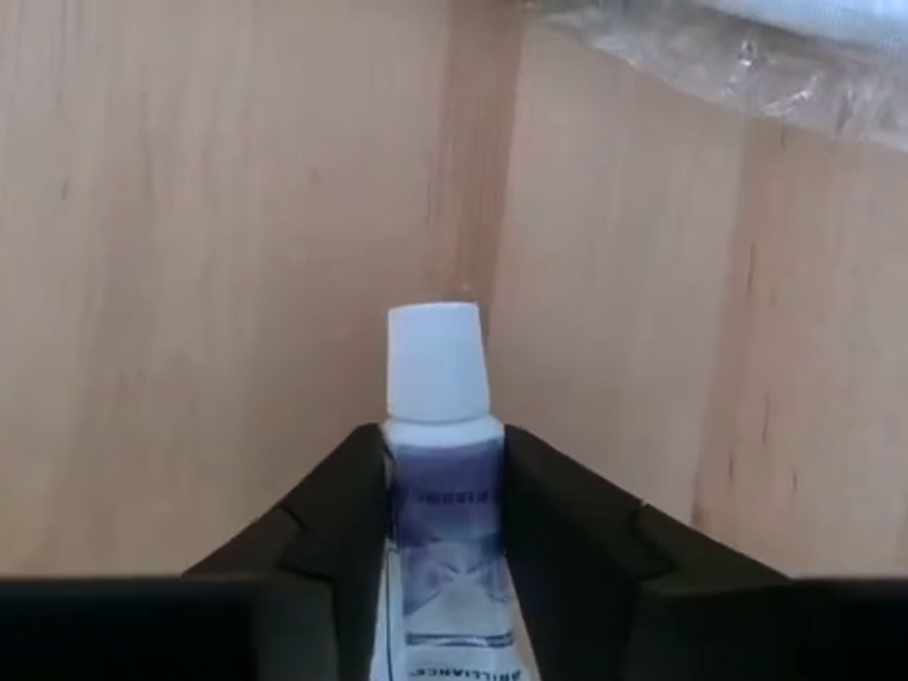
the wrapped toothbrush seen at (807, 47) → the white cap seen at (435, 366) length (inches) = 3.9
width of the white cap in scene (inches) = 0.6
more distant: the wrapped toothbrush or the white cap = wrapped toothbrush
